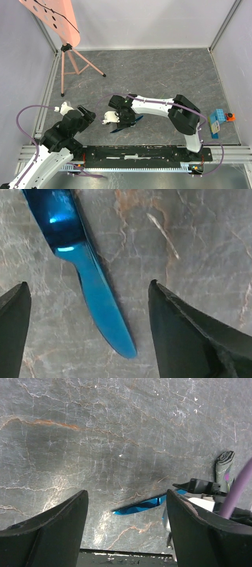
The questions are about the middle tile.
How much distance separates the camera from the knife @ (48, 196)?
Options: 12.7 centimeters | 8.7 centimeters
12.7 centimeters
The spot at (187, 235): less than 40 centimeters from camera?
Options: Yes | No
Yes
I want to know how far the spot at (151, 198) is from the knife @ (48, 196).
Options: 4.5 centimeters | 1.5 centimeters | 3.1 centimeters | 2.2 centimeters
4.5 centimeters
